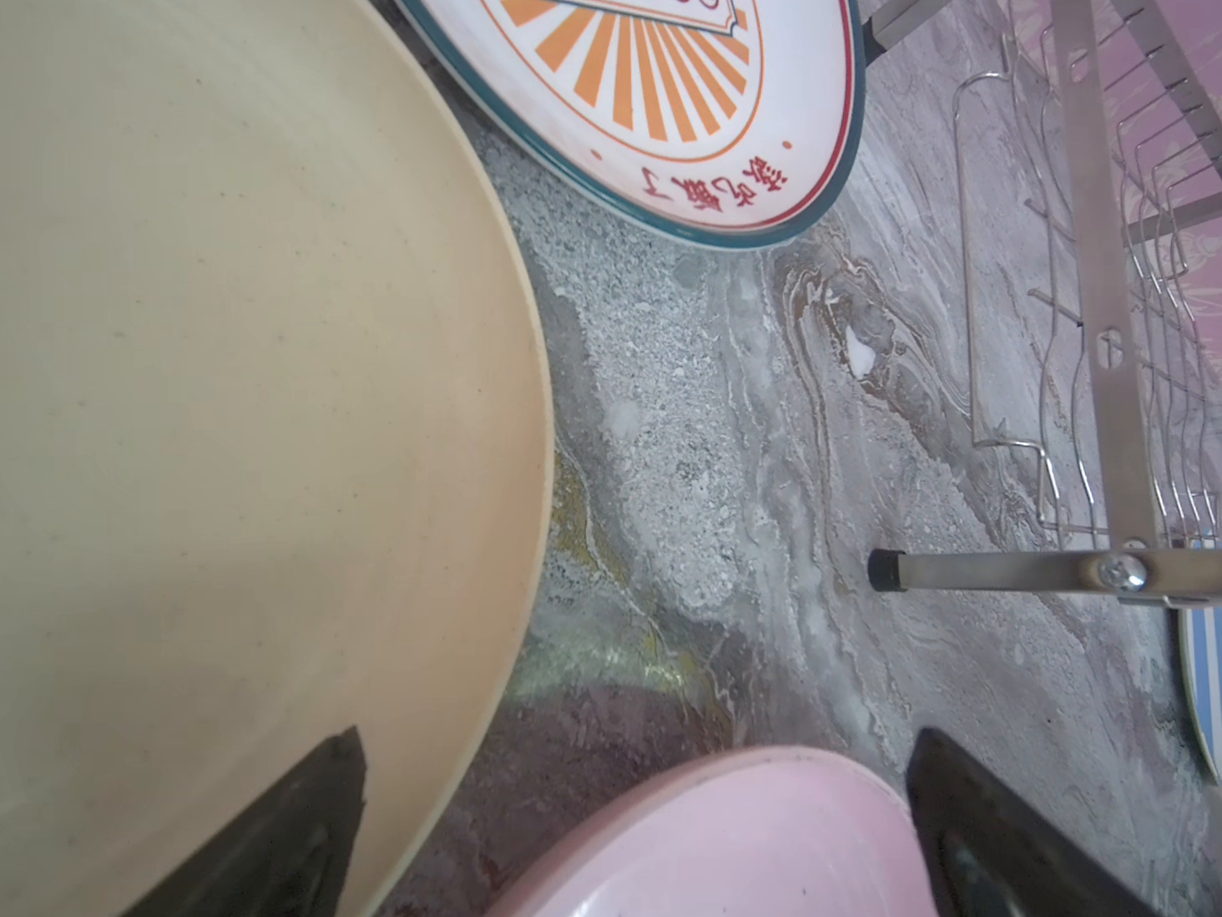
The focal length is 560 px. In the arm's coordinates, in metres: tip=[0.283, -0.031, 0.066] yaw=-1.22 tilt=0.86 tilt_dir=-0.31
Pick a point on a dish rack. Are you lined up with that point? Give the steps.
Dish rack: pixel (1128, 506)
Where the gripper would land if it went straight down: (513, 695)
Gap right in the image ≈ 0.162 m
Gap up in the image ≈ 0.043 m
Image right, in the arm's axes = (cos(yaw), sin(yaw)) = (cos(-1.22), sin(-1.22)) = (0.344, -0.939)
Image up, in the arm's axes = (-sin(yaw), cos(yaw)) = (0.939, 0.344)
Move = gap right × image right + gap up × image up = 0.162 × (0.344, -0.939) + 0.043 × (0.939, 0.344) = (0.096, -0.137) m
New position = tip + move = (0.283, -0.031) + (0.096, -0.137) = (0.379, -0.168) m
Length of the move = √(0.096² + (-0.137)²) = 0.167 m
Lined up (within 0.02 m)? 0.167 ≥ 0.02, so no
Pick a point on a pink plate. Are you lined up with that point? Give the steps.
Pink plate: pixel (761, 851)
Where the gripper would land if it went straight down: (513, 695)
Gap right in the image ≈ 0.070 m
Gap up in the image ≈ -0.046 m
Image right, in the arm's axes = (cos(yaw), sin(yaw)) = (cos(-1.22), sin(-1.22)) = (0.344, -0.939)
Image up, in the arm's axes = (-sin(yaw), cos(yaw)) = (0.939, 0.344)
Move = gap right × image right + gap up × image up = 0.070 × (0.344, -0.939) + (-0.046) × (0.939, 0.344) = (-0.019, -0.082) m
New position = tip + move = (0.283, -0.031) + (-0.019, -0.082) = (0.264, -0.113) m
Length of the move = √((-0.019)² + (-0.082)²) = 0.084 m
Lined up (within 0.02 m)? 0.084 ≥ 0.02, so no
